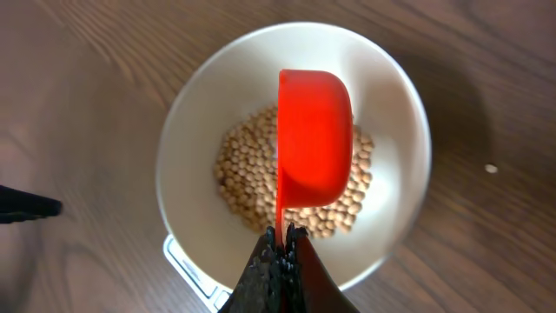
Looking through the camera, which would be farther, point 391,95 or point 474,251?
point 474,251

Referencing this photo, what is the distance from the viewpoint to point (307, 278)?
6.4 centimetres

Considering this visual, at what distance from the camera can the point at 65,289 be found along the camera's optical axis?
0.331 metres

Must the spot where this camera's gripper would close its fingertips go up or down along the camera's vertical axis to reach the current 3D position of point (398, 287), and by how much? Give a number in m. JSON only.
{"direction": "down", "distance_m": 0.067}

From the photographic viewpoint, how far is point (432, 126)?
0.234m

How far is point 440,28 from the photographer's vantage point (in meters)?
0.251

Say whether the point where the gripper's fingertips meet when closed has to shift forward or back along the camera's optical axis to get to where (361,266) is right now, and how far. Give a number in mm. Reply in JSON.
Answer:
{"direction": "forward", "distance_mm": 44}

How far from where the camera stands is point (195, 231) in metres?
0.188

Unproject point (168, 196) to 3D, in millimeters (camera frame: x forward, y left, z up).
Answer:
(188, 72, -28)

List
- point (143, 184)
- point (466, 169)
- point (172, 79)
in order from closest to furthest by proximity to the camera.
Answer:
point (466, 169)
point (143, 184)
point (172, 79)

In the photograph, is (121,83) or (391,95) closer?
(391,95)

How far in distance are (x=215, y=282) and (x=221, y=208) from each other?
68 millimetres

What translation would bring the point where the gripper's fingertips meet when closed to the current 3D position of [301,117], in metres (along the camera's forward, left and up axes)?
(0.001, -0.009, 0.047)

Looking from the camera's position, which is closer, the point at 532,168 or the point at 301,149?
the point at 301,149

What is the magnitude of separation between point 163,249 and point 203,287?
68mm

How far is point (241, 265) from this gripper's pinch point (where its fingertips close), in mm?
97

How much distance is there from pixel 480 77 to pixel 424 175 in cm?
15.8

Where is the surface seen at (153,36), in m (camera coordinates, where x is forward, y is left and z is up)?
(0.384, 0.167, 0.163)

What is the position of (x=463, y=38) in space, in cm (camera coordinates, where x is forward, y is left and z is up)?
(24.2, -16.3, 10.1)

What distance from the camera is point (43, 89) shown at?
1.466 feet

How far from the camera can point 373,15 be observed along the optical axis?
277mm

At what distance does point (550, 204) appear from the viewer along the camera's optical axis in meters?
0.196

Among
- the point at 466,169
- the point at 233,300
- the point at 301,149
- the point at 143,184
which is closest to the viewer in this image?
the point at 233,300

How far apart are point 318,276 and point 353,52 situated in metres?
0.143

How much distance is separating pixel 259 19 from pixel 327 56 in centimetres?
17.6

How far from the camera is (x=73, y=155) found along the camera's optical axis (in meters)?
0.383

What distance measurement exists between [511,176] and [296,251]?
213mm
